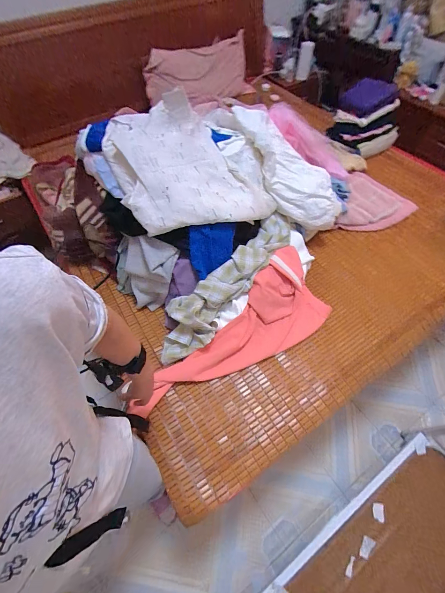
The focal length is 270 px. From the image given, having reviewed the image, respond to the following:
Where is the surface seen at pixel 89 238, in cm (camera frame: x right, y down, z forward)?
(-49.2, -21.6, 101.9)

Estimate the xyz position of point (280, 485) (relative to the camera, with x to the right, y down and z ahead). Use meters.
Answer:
(0.238, 0.773, 1.121)

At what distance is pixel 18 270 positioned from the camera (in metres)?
0.187

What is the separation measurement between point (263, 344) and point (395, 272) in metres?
0.638

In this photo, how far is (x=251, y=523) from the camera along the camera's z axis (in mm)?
1059

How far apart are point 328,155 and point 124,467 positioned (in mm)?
1308

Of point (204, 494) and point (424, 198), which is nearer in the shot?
point (204, 494)

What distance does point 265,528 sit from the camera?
1.045 meters

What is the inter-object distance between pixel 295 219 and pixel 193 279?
46.2 centimetres

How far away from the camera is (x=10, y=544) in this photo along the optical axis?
0.698 ft

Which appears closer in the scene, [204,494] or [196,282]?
[204,494]

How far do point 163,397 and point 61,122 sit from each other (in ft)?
6.023

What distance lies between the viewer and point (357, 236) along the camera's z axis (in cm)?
117.5

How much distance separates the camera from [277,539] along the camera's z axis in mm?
1030

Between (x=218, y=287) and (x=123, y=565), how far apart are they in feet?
3.548

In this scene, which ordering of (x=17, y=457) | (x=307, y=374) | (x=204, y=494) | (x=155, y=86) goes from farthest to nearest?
(x=155, y=86), (x=307, y=374), (x=204, y=494), (x=17, y=457)

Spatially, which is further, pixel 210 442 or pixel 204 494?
pixel 210 442

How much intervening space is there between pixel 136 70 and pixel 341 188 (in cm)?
128.9

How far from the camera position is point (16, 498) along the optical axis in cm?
19.9

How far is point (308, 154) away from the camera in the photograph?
1138 millimetres

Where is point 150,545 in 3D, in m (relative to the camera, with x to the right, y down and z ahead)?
(-0.276, 0.951, 1.049)

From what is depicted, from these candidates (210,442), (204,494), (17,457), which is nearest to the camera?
(17,457)

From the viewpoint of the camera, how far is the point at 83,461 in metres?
0.296
